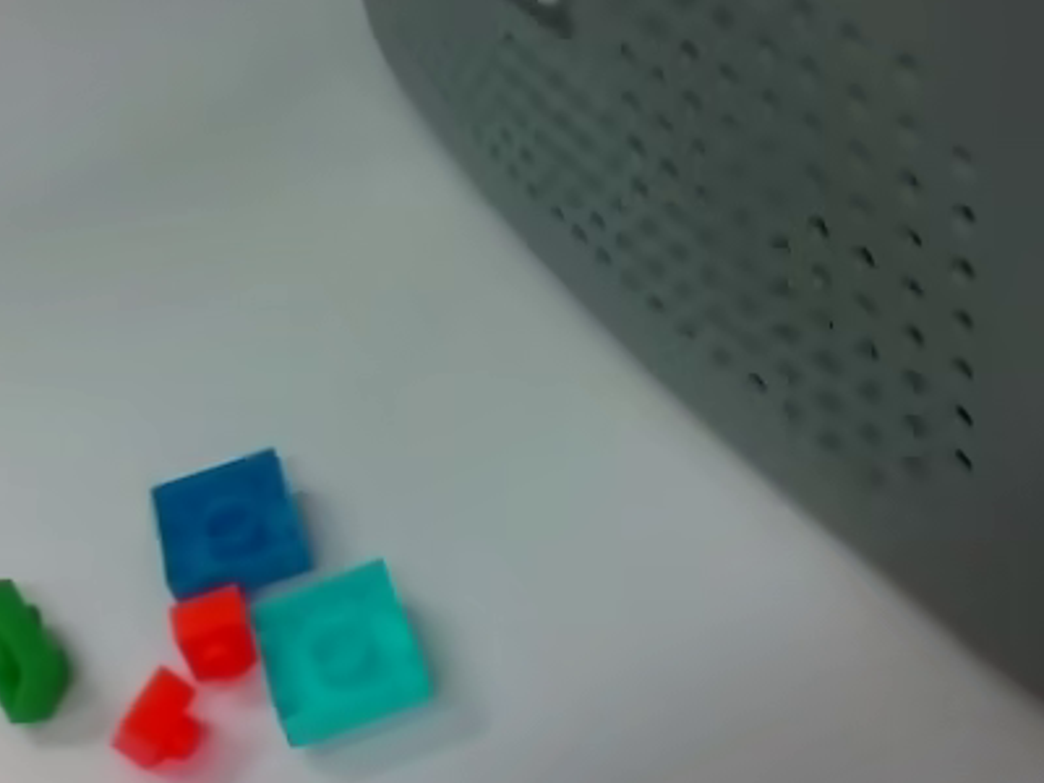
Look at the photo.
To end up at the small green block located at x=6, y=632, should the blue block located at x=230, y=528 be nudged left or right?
left

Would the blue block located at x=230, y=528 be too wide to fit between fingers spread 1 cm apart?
Yep.

